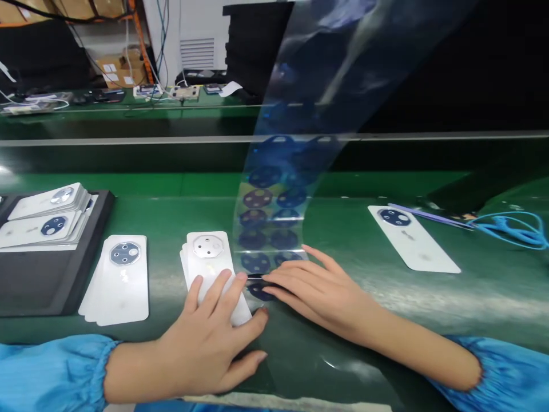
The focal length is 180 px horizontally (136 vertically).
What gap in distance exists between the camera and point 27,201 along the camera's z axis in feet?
0.709

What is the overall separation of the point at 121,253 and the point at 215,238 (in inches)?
6.81

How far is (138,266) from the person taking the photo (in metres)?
0.243

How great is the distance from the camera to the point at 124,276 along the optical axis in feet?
0.743

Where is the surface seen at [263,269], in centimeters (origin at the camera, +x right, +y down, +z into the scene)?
(-1.8, 14.2, 32.6)

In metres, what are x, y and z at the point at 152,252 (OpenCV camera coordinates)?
(-0.204, 0.113, 0.272)

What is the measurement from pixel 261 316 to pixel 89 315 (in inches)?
9.73

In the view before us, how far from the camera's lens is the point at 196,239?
0.304 m

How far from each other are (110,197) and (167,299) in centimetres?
29.6

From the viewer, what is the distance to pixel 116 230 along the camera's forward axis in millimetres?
271

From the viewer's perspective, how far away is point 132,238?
0.265 meters

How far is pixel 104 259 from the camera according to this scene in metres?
0.229

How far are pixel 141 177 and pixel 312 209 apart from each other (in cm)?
46.1

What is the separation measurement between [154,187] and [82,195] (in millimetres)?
168

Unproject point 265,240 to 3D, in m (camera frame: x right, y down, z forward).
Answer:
(-0.016, 0.083, 0.356)

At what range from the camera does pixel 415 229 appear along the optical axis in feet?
1.615

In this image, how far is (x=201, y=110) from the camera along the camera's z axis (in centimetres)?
74.1

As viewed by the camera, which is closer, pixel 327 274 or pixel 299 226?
pixel 327 274

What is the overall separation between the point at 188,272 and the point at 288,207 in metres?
0.224
